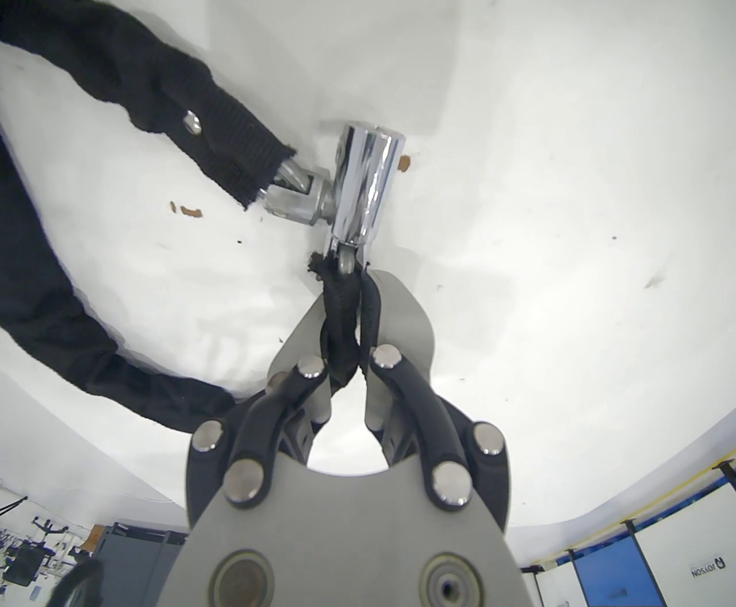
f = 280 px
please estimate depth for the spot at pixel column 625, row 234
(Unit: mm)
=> 106
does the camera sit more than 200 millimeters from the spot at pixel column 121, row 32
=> No
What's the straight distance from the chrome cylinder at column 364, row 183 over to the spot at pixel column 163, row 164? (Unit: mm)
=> 73
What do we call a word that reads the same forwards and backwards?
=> It is called a palindrome.
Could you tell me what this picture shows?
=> A two-fingered robot gripper pinches the end of a black fabric-covered item with a shiny metal fitting, above a white surface.
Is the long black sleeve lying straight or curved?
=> Curved into a loop
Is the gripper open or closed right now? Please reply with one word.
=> Closed
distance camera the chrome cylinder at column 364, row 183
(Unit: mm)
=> 80
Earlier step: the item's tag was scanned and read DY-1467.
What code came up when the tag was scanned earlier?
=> DY-1467
